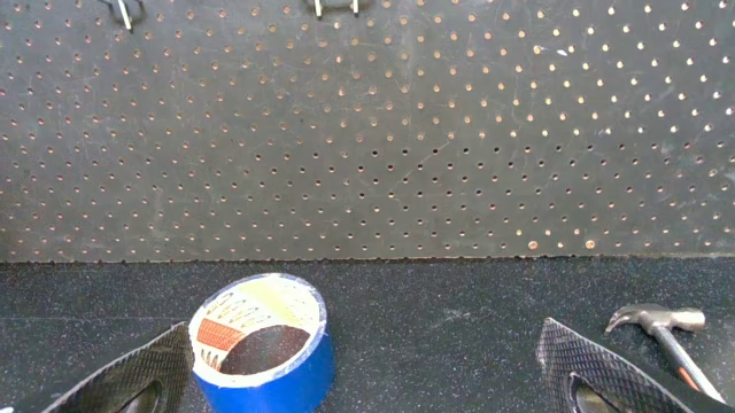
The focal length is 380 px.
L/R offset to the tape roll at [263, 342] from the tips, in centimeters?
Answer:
Something like 8.0cm to the left.
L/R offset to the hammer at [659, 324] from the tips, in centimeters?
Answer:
Something like 20.4cm to the right.
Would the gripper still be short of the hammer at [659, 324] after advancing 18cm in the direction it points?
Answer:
Nope
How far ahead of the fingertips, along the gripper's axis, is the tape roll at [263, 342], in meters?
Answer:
0.130m forward.
